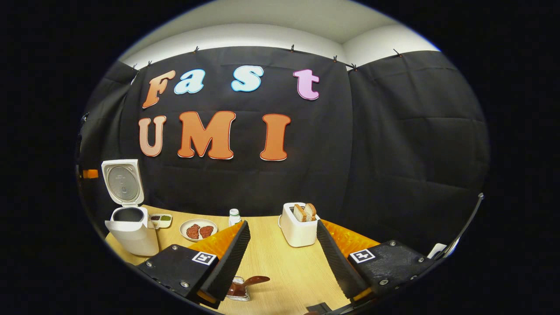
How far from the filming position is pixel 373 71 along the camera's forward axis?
2.086 feet

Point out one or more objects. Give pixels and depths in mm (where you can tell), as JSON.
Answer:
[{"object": "wooden table", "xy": [280, 267], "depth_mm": 363}, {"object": "rice cooker", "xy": [131, 232]}]

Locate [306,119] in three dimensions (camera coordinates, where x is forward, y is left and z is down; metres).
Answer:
(0.829, -0.152, -0.289)

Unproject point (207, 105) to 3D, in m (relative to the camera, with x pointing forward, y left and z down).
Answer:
(0.702, 0.445, -0.377)

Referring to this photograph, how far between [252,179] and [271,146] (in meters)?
0.251

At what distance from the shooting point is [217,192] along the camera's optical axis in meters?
0.789

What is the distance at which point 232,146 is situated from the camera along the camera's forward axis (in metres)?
0.771

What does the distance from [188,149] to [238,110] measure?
406mm

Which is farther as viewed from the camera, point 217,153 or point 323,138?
point 323,138

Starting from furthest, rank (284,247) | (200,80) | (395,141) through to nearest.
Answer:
1. (200,80)
2. (395,141)
3. (284,247)

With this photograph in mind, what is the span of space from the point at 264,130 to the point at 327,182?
56.0cm

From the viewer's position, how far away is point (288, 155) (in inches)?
33.09

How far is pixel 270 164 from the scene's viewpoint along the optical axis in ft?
2.711

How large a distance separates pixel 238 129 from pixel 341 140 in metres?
0.667

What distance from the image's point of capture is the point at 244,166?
2.622ft

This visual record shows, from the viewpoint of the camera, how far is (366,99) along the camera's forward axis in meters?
0.755

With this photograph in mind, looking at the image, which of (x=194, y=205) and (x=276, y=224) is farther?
(x=194, y=205)

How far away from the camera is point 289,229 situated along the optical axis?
1.656 feet
